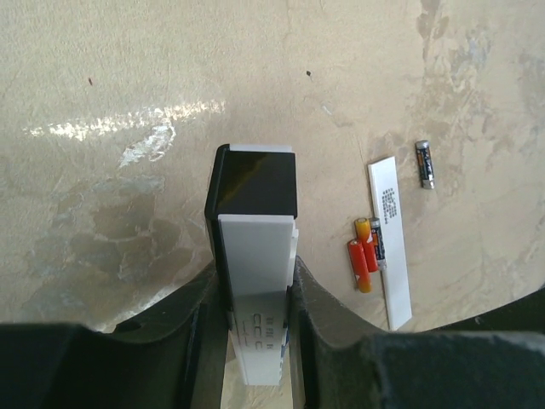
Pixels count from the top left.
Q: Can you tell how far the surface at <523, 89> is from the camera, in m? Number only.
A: 0.386
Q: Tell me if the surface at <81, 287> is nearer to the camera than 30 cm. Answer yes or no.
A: Yes.
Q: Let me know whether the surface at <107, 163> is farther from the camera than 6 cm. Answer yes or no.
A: Yes.
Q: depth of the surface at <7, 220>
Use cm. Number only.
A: 13.5
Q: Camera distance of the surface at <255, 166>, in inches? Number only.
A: 3.6
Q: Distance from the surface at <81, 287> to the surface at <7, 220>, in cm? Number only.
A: 4.2
